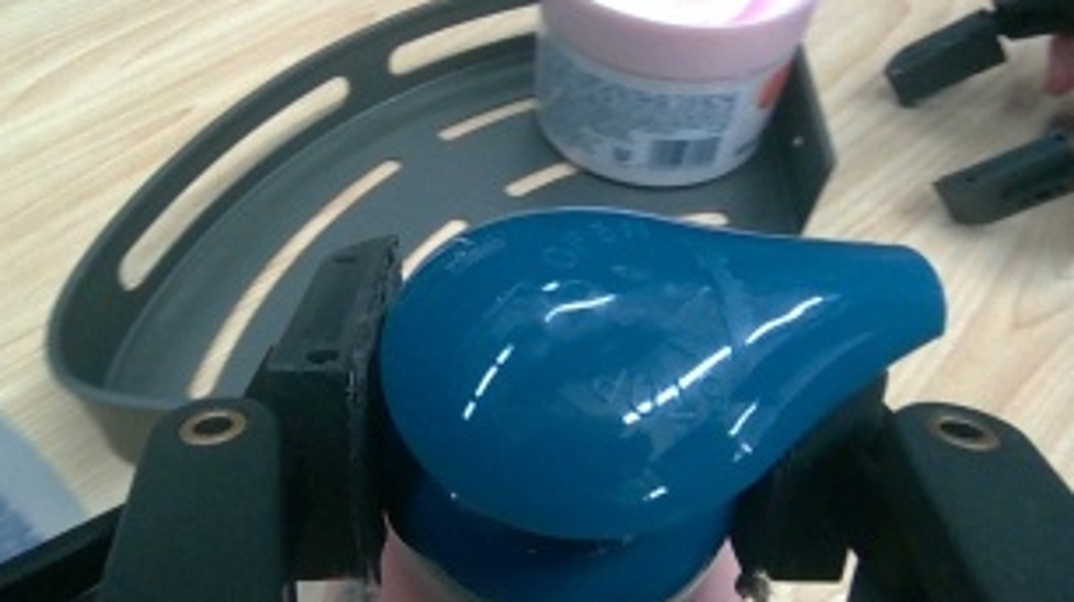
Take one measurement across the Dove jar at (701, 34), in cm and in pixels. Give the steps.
Actual span ~ 8.5 cm
Edge pixels: (544, 28), (803, 38)
Apparent span = sqrt((803 - 544)**2 + (38 - 28)**2) = 259 px
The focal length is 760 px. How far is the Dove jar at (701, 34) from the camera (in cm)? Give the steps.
Distance = focal length * actual span / apparent span = 760 * 8.5 / 259 = 24.9 cm
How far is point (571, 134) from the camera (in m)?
0.281
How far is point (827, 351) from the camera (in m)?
0.071
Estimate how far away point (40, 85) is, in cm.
32.9
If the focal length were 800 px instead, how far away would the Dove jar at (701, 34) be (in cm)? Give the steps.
Distance = focal length * actual span / apparent span = 800 * 8.5 / 259 = 26.3 cm
